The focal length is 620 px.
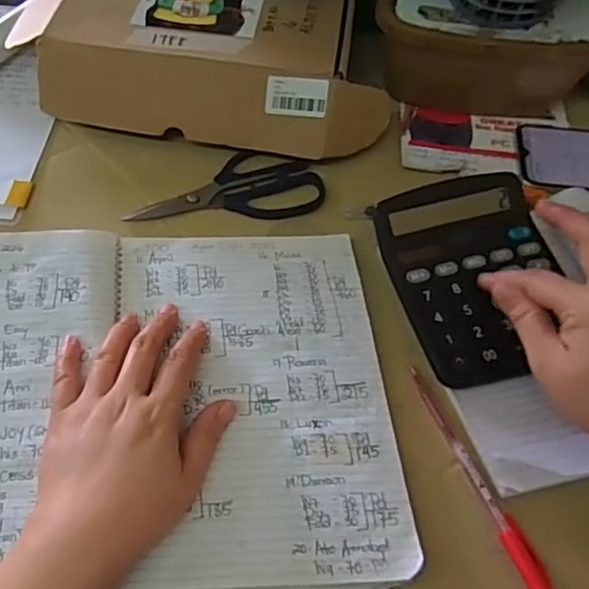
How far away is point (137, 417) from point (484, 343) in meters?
0.237

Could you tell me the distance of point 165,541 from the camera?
358 millimetres

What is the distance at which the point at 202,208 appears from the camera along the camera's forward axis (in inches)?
20.11

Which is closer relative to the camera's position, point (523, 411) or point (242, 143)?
point (523, 411)

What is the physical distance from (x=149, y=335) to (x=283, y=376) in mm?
96

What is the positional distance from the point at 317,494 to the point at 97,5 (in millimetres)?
455

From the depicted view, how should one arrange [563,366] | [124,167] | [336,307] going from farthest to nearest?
[124,167], [336,307], [563,366]

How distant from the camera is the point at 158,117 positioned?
1.736 ft

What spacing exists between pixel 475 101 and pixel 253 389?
341 mm

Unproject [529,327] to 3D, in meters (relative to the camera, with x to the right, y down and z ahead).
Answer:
(0.143, 0.020, 0.417)

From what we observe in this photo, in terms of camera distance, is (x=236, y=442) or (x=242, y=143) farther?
(x=242, y=143)

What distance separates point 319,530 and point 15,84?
0.493 m

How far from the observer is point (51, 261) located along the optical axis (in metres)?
0.437

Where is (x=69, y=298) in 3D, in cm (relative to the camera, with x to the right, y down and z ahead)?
(-16.1, 0.3, 42.6)

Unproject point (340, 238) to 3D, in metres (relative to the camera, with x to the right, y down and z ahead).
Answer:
(0.034, -0.045, 0.501)

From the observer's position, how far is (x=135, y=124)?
530mm

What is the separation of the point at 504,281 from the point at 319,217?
0.155 meters

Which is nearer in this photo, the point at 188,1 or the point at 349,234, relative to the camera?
the point at 349,234

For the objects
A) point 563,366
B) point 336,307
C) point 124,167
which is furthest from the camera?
point 124,167

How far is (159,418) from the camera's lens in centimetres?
36.2

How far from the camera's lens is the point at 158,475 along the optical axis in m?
0.342

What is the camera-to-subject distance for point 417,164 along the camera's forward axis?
1.819 feet

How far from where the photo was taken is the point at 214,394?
0.415m
